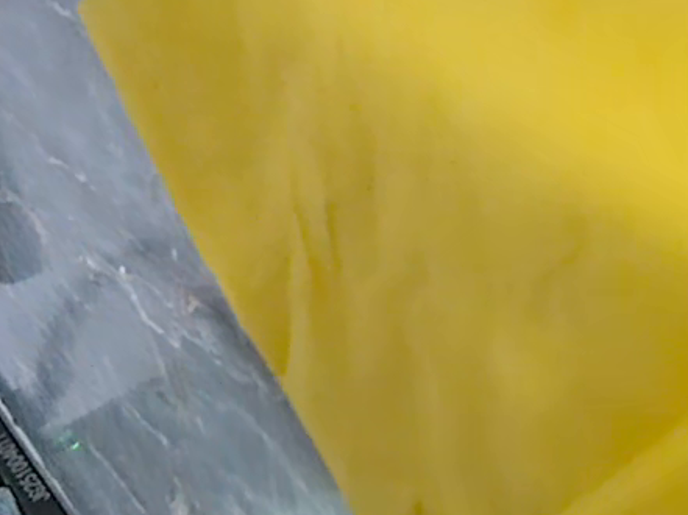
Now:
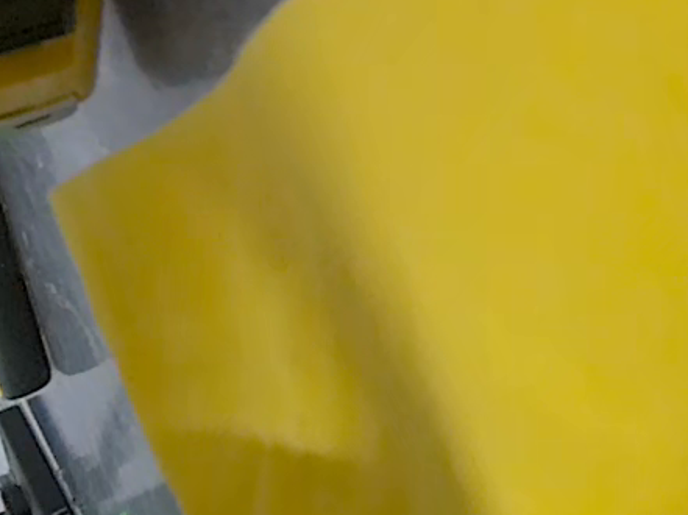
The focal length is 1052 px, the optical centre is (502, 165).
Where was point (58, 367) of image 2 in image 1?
out of view
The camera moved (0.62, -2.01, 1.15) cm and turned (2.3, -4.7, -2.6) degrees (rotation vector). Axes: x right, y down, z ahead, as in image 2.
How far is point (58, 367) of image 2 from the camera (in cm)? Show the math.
Match in image 1: out of view, so can't triangulate
Depth ≈ 31.0 cm
